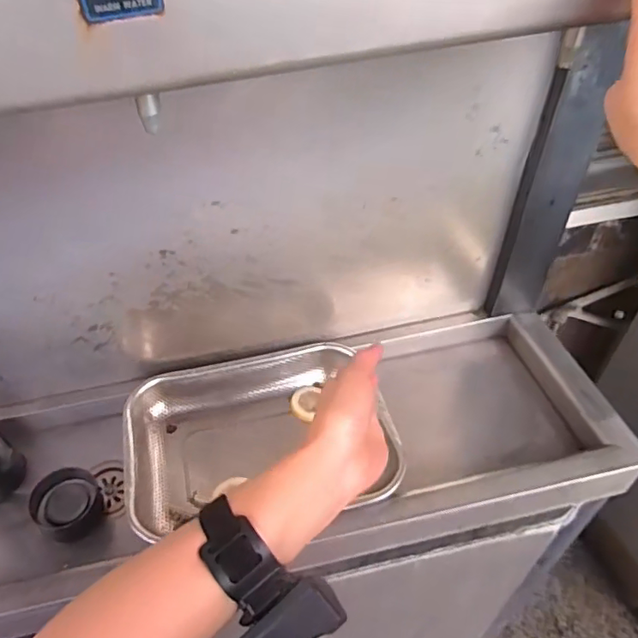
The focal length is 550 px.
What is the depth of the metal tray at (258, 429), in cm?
64.6
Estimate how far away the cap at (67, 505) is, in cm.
61.7
